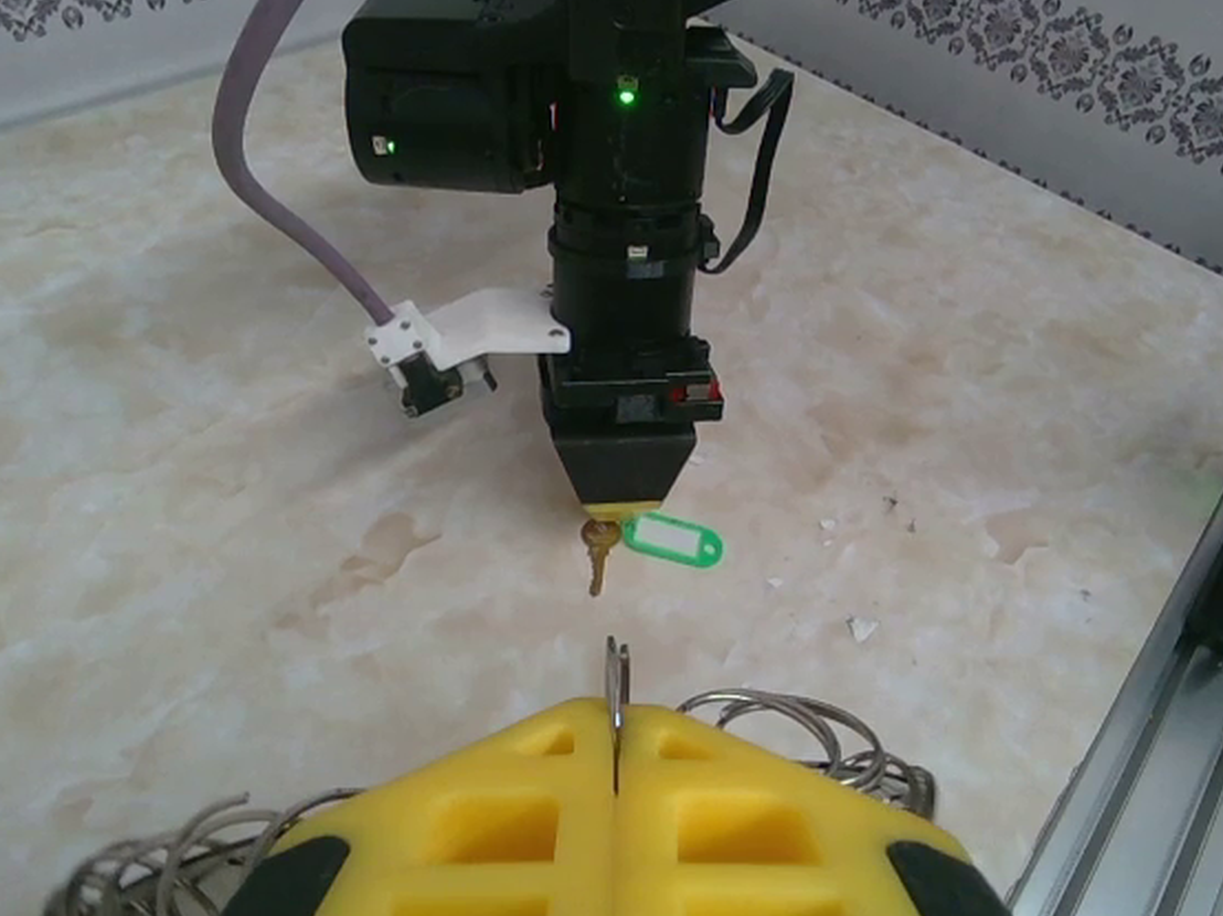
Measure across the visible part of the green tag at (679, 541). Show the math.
Actual size ≈ 4.9 cm
Opposite edges: (623, 525), (723, 554)
Size in the image = sqrt((723 - 623)^2 + (554 - 525)^2) = 104 px
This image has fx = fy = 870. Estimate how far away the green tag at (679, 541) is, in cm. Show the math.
Depth = focal length * actual size / size in the image = 870 * 4.9 / 104 = 41.0 cm
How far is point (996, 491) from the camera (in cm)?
45.6
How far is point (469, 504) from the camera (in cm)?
41.0
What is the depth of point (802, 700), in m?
0.363
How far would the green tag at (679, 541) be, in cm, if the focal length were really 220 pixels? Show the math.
Depth = focal length * actual size / size in the image = 220 * 4.9 / 104 = 10.4 cm
